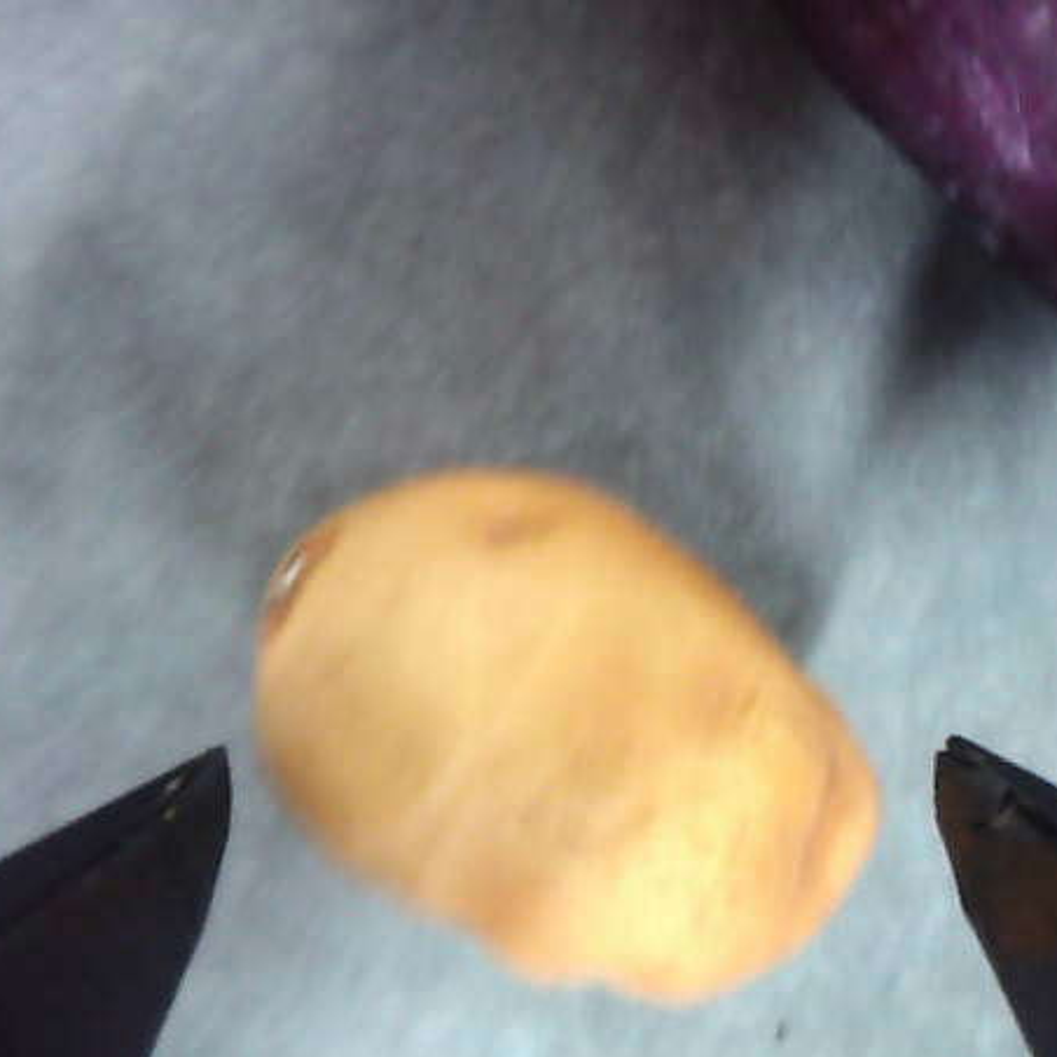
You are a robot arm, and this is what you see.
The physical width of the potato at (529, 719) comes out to 2.1 inches.
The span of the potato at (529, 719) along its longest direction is 3.5 inches.
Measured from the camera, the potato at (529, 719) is 4.7 inches away.
